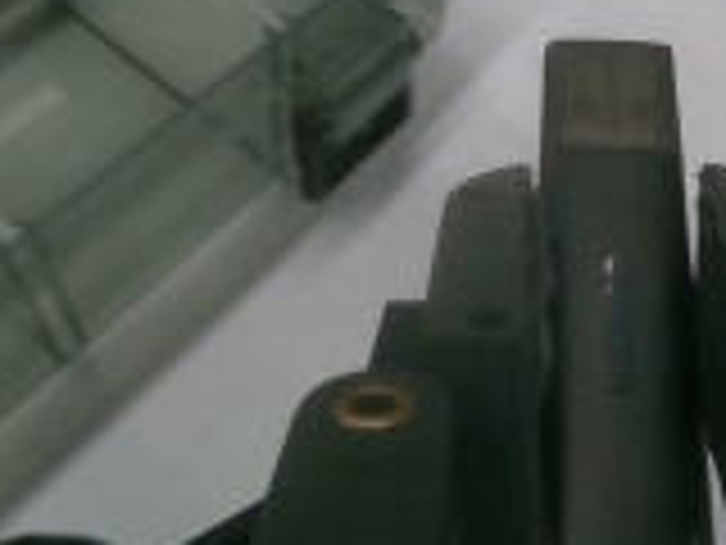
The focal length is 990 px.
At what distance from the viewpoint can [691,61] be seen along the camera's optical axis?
8.21 inches

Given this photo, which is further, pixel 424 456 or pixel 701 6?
pixel 701 6

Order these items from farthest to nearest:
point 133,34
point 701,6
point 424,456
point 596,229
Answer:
point 701,6
point 133,34
point 596,229
point 424,456

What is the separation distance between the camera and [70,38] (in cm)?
19.7

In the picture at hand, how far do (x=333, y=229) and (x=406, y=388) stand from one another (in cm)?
11.4

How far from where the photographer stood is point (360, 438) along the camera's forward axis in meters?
0.07

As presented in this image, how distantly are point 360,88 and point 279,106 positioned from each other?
1.4cm

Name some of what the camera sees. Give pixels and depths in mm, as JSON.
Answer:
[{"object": "dark latch", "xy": [347, 111], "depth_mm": 163}, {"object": "small dark grey rectangular block", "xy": [614, 297], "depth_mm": 96}]

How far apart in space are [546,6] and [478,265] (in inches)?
5.65

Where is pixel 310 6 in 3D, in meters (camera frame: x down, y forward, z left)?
(-0.041, 0.152, 0.008)

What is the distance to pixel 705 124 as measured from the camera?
0.660 ft

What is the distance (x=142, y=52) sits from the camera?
19.0 cm

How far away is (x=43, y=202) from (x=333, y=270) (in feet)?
0.17

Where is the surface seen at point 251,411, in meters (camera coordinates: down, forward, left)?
(0.022, 0.169, 0.017)

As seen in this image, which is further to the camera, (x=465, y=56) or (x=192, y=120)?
(x=465, y=56)

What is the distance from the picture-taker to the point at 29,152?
0.610 feet

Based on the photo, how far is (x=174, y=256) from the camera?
17.0 centimetres

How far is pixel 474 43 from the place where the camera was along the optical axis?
0.21 metres
